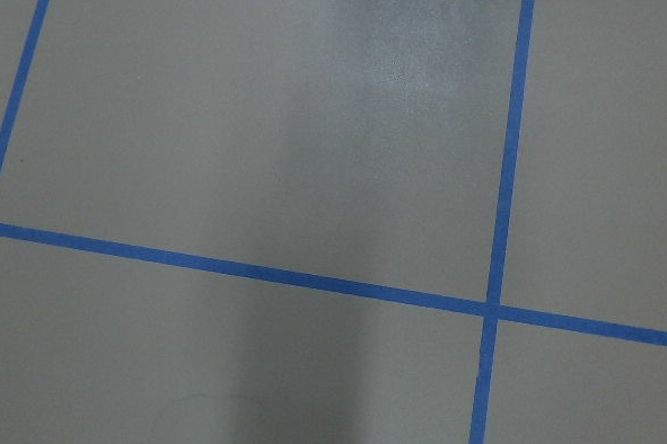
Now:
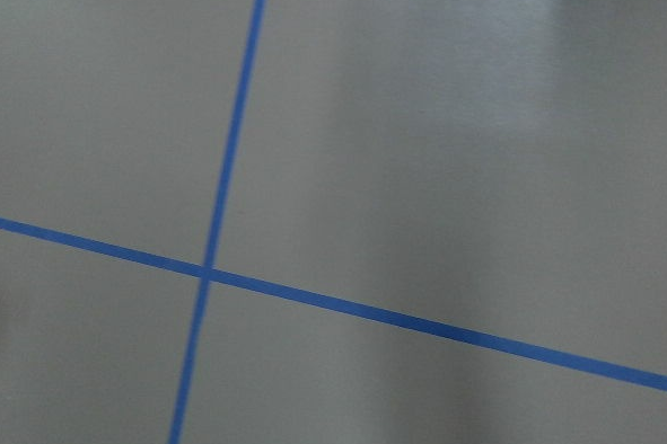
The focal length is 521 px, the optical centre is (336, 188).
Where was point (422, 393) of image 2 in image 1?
[292, 352]
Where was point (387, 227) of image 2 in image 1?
[260, 185]
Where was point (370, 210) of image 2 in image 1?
[243, 169]
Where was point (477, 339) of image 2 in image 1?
[347, 295]
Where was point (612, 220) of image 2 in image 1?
[475, 174]
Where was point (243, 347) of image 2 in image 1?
[108, 313]
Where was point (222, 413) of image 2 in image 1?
[84, 383]
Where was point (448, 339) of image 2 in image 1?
[319, 296]
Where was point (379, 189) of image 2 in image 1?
[253, 148]
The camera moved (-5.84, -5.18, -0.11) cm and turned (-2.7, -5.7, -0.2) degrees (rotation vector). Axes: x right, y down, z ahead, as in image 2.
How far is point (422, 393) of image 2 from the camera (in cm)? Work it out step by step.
Same point in image 1: (292, 352)
Lens distortion: small
With the camera's turn undone = (292, 352) rotated by (2.7, 5.7, 0.2) degrees = (344, 325)
Parallax in x = 344 - 422 = -78 px
Pixels from centre = 344 - 336 = 8 px
Depth = (focal length * move right - pixels from centre * move ahead) / parallax = (521 * (-5.84) - 8 * (-0.11)) / (-78) = (-3042.64 - (-0.88)) / (-78) = -3041.76 / (-78) = 39.0 cm
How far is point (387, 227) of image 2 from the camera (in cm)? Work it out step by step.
Same point in image 1: (260, 185)
Lens distortion: small
With the camera's turn undone = (260, 185) rotated by (2.7, 5.7, 0.2) degrees = (312, 160)
Parallax in x = 312 - 387 = -75 px
Pixels from centre = 312 - 336 = -24 px
Depth = (focal length * move right - pixels from centre * move ahead) / parallax = (521 * (-5.84) - (-24) * (-0.11)) / (-75) = (-3042.64 - 2.64) / (-75) = -3045.28 / (-75) = 40.6 cm
